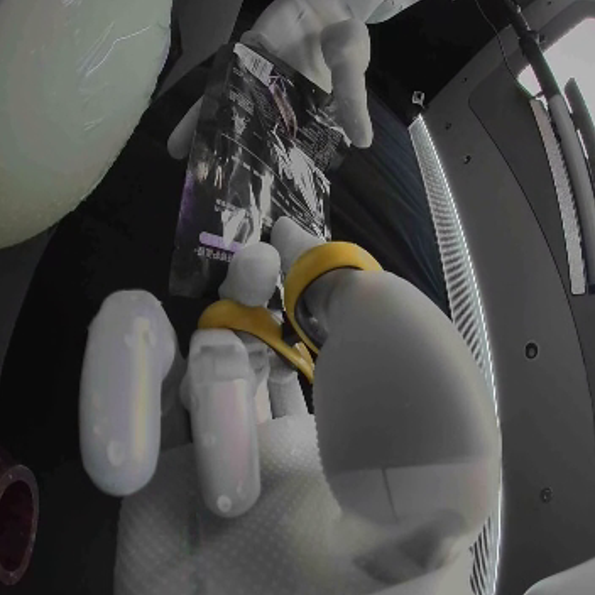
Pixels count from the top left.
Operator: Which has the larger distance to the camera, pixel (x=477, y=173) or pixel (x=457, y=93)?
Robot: pixel (x=457, y=93)
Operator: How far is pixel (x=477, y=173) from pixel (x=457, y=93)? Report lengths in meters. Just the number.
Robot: 0.99
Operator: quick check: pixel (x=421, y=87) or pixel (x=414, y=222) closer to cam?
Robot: pixel (x=414, y=222)
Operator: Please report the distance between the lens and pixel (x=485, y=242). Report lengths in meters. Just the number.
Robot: 1.27
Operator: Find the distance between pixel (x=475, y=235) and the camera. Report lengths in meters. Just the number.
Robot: 1.36
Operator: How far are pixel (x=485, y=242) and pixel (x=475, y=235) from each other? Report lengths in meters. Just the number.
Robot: 0.10
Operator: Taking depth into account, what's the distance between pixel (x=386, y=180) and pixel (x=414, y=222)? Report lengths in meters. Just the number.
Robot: 0.33
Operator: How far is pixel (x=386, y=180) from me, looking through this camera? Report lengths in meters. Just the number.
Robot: 1.43
